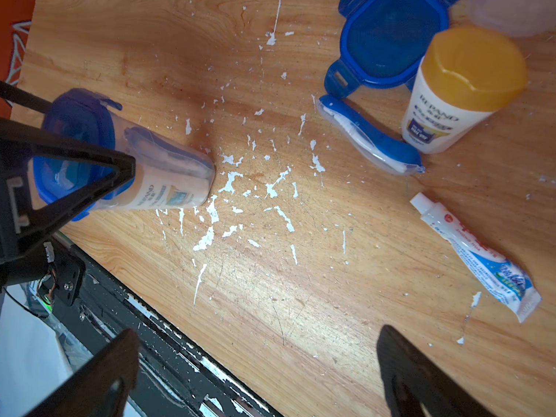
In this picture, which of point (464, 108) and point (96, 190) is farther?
point (96, 190)

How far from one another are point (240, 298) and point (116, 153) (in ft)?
0.61

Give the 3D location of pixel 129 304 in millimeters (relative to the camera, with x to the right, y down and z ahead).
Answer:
(-214, 128, 343)

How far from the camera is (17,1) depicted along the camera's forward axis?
458mm

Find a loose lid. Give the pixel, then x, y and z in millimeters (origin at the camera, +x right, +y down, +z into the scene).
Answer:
(387, 38), at (99, -144, 228)

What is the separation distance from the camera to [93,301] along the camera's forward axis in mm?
371

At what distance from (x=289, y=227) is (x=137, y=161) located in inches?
6.03

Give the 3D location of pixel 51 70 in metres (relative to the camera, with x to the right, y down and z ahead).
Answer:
(-0.428, -0.242, 0.424)

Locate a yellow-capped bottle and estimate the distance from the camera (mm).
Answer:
[456, 88], 118 mm

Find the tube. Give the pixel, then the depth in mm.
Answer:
(475, 260), 195 mm

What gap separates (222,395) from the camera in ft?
0.94

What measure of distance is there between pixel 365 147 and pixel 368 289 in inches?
4.72

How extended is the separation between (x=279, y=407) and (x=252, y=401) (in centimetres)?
3.3

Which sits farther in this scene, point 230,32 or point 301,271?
point 230,32

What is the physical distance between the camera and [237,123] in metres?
0.29

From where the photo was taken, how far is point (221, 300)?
0.29 meters

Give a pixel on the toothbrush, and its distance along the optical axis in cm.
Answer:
[368,137], 22.2 cm

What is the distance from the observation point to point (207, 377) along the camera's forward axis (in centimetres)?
29.5

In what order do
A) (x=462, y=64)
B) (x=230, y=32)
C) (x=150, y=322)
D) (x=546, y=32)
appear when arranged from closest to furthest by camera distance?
1. (x=462, y=64)
2. (x=546, y=32)
3. (x=230, y=32)
4. (x=150, y=322)

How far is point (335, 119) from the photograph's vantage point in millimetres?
237

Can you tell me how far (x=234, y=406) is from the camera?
281 millimetres
